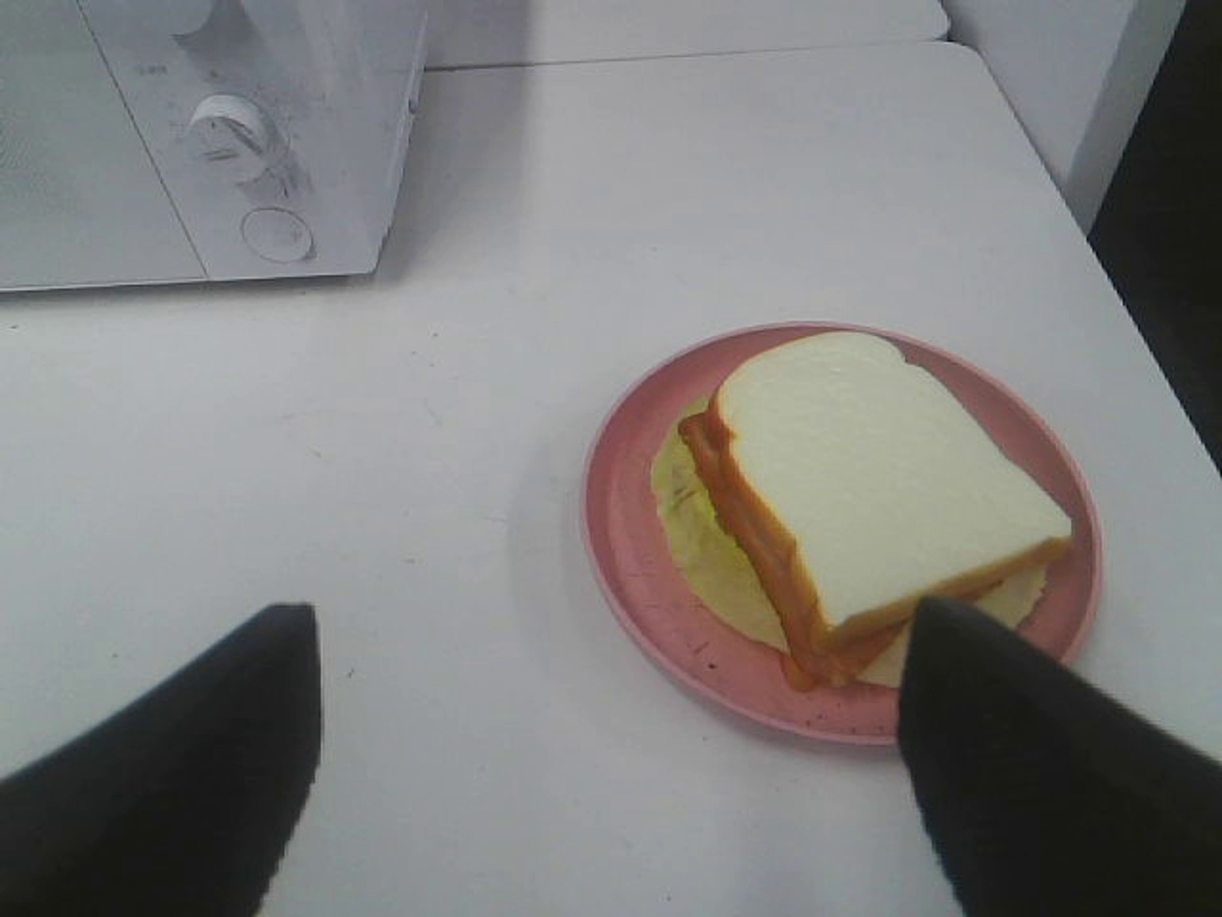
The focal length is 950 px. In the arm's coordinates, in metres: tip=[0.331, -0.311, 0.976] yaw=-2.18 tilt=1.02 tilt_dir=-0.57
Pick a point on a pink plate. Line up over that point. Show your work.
Pink plate: pixel (732, 669)
Where the gripper would land: below the picture
Gap right in the picture ≈ 0.041 m
Gap up in the picture ≈ 0.099 m
Picture right, in the arm's axes = (cos(yaw), sin(yaw)) = (cos(-2.18), sin(-2.18)) = (-0.572, -0.820)
Picture up, in the arm's axes = (-sin(yaw), cos(yaw)) = (0.820, -0.572)
Move = gap right × picture right + gap up × picture up = 0.041 × (-0.572, -0.820) + 0.099 × (0.820, -0.572) = (0.058, -0.090) m
Goal = tip + move = (0.331, -0.311) + (0.058, -0.090) = (0.389, -0.401) m
Length of the move = √(0.058² + (-0.090)²) = 0.107 m
Already lined up (within 0.02 m)? 0.107 ≥ 0.02, so no
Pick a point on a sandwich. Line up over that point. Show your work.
Sandwich: pixel (854, 488)
Where the gripper would land: below the picture
Gap right in the picture ≈ 0.090 m
Gap up in the picture ≈ 0.156 m
Picture right, in the arm's axes = (cos(yaw), sin(yaw)) = (cos(-2.18), sin(-2.18)) = (-0.572, -0.820)
Picture up, in the arm's axes = (-sin(yaw), cos(yaw)) = (0.820, -0.572)
Move = gap right × picture right + gap up × picture up = 0.090 × (-0.572, -0.820) + 0.156 × (0.820, -0.572) = (0.076, -0.163) m
Goal = tip + move = (0.331, -0.311) + (0.076, -0.163) = (0.407, -0.474) m
Length of the move = √(0.076² + (-0.163)²) = 0.180 m
Already lined up (within 0.02 m)? 0.180 ≥ 0.02, so no
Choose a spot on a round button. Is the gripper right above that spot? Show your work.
Round button: pixel (277, 234)
Where the gripper would land: below the picture
Gap right in the picture ≈ -0.178 m
Gap up in the picture ≈ 0.336 m
Picture right, in the arm's axes = (cos(yaw), sin(yaw)) = (cos(-2.18), sin(-2.18)) = (-0.572, -0.820)
Picture up, in the arm's axes = (-sin(yaw), cos(yaw)) = (0.820, -0.572)
Move = gap right × picture right + gap up × picture up = -0.178 × (-0.572, -0.820) + 0.336 × (0.820, -0.572) = (0.377, -0.046) m
Goal = tip + move = (0.331, -0.311) + (0.377, -0.046) = (0.708, -0.357) m
Length of the move = √(0.377² + (-0.046)²) = 0.380 m
Lined up (within 0.02 m)? 0.380 ≥ 0.02, so no
